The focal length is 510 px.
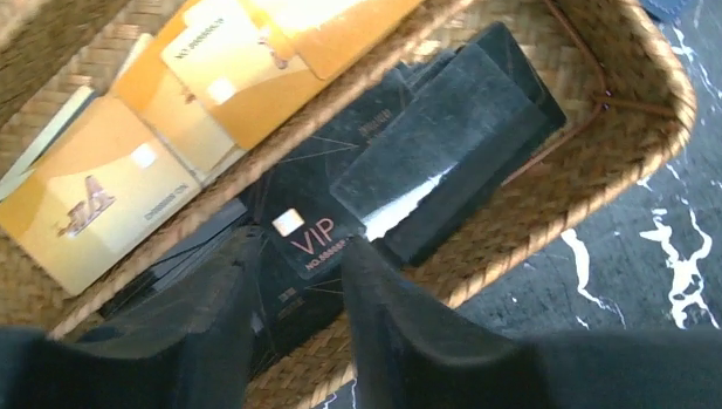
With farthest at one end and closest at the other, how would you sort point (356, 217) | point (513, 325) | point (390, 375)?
1. point (513, 325)
2. point (356, 217)
3. point (390, 375)

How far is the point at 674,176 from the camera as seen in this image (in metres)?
0.242

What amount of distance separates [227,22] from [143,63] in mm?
40

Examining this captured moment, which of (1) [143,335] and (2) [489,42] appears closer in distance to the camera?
(1) [143,335]

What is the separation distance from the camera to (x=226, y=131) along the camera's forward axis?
20.9 cm

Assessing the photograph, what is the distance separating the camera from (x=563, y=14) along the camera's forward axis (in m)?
0.209

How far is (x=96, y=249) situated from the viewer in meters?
0.222

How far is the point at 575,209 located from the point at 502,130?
0.183 ft

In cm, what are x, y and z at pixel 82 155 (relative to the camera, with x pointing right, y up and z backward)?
(-12.2, 2.1, -20.9)

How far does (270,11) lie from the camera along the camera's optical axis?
19.6 centimetres

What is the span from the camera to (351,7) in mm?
200

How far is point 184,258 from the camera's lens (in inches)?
9.01

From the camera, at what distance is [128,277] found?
6.86 inches

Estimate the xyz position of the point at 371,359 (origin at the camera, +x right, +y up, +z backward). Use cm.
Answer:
(0.2, -2.6, -8.8)

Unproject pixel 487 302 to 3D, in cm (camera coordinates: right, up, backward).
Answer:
(6.1, -4.8, -25.7)

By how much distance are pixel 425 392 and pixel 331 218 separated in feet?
0.559

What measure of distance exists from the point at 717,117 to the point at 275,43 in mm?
195

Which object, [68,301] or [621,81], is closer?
[621,81]

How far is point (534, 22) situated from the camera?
0.213 m

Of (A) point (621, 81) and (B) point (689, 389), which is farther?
(A) point (621, 81)

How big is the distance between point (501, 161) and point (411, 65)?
56 millimetres

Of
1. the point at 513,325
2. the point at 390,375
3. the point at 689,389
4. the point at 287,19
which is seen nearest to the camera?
the point at 689,389

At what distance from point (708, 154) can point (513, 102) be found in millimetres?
95
